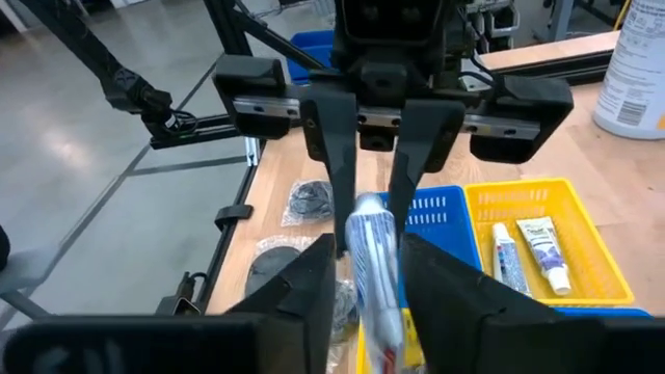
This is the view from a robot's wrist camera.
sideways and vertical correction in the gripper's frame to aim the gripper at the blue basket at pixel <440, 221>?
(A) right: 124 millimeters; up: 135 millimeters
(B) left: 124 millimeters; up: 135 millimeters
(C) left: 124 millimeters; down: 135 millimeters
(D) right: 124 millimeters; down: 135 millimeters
(D)
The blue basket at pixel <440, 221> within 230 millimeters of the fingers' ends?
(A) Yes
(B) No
(B)
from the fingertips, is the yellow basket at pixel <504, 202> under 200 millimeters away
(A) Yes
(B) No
(B)
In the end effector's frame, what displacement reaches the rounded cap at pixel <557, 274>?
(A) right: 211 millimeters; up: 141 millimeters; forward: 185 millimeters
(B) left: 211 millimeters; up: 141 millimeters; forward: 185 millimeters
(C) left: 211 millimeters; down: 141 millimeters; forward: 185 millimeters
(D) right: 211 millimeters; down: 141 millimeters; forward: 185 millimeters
(D)
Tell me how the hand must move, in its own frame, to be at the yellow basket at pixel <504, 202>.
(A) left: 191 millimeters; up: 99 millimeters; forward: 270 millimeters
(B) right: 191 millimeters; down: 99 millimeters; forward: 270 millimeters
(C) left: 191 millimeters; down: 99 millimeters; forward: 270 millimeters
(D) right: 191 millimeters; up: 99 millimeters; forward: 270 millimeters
(B)
